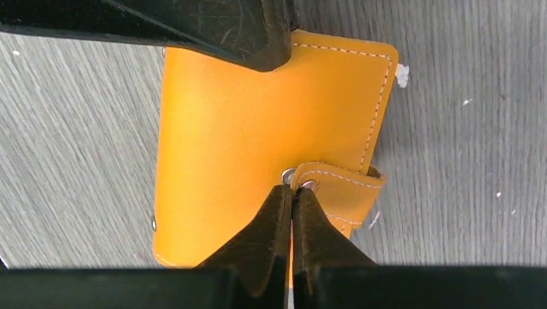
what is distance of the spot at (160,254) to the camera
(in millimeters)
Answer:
It's roughly 174 mm from the lens.
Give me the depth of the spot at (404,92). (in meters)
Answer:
Looks like 0.153 m.
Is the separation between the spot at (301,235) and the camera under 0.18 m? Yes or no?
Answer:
yes
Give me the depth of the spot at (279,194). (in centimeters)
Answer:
Approximately 13.3 cm.
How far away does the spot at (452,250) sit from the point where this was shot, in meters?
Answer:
I'd estimate 0.186 m.
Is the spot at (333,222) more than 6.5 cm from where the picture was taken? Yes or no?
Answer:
yes
